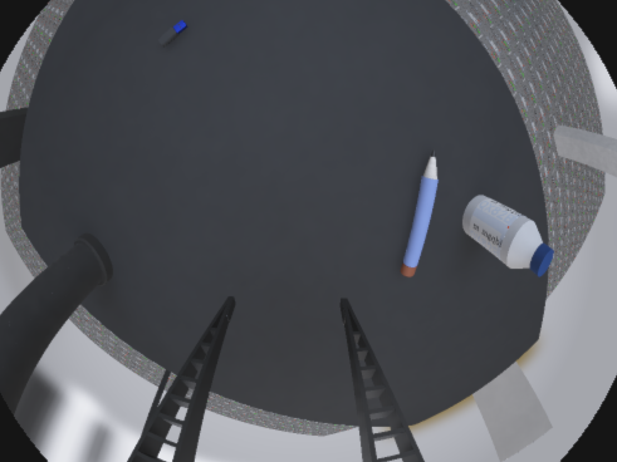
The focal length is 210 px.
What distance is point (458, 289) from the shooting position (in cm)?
27.0

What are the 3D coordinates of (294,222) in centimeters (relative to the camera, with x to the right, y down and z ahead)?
(-1.4, -0.8, 21.4)

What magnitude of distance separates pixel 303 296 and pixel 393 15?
0.338 meters

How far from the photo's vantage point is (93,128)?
0.483 ft

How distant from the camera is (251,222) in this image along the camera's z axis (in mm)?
212

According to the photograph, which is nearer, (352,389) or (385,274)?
(385,274)

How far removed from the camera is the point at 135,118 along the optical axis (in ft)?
0.506

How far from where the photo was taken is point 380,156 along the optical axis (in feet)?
0.618

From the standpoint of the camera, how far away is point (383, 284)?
0.253 m

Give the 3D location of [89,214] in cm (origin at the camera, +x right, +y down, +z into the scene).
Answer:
(-31.8, -2.6, 19.3)

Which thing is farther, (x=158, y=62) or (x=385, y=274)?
(x=385, y=274)

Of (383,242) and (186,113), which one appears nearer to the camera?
(186,113)

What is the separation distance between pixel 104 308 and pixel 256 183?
0.425 metres

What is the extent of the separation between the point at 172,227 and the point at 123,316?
274 mm

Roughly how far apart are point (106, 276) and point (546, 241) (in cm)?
81.4

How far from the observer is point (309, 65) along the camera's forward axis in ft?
0.495

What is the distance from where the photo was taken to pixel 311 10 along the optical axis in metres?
0.124
